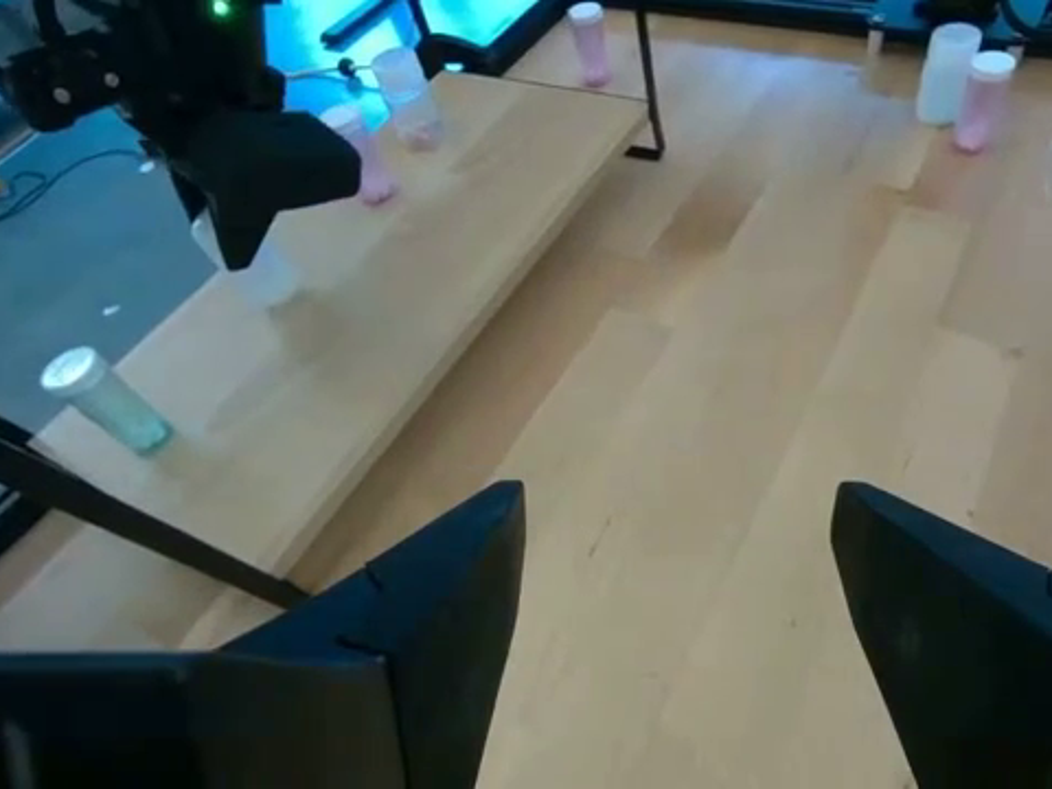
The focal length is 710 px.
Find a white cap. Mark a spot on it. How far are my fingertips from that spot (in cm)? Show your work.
Where the fingertips would meet: pixel (679, 525), depth ≈ 11.0 cm
White cap: pixel (73, 371), depth ≈ 33.8 cm
Ahead = object depth - fingertip depth = 33.8 - 11.0 = 22.8 cm
Right of the fingertips ≈ -27.0 cm
Down from the fingertips ≈ -3.3 cm
Total distance = √(ahead² + right² + down²) = √(22.8² + (-27.0)² + (-3.3)²) = 35.5 cm
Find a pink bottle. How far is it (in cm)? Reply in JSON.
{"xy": [993, 64], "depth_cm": 46.4}
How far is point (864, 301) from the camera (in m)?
0.43
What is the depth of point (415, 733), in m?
0.07
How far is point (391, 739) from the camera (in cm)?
6.2
